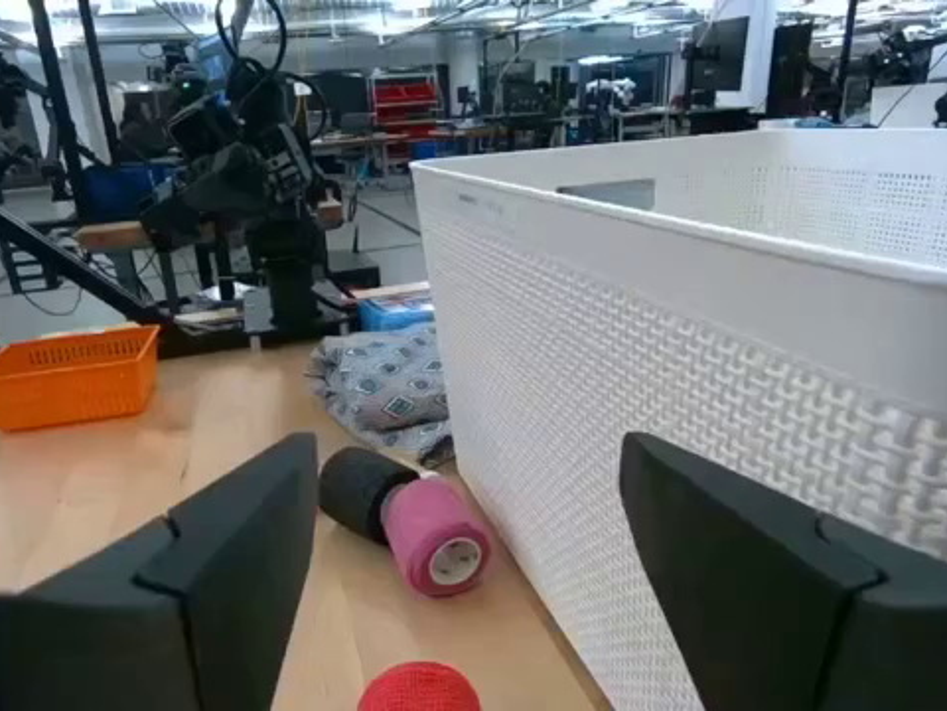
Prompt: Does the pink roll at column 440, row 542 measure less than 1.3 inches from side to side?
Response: Nope.

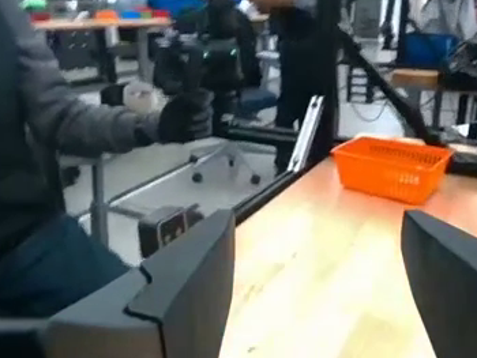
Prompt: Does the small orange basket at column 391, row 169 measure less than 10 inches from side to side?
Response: Yep.

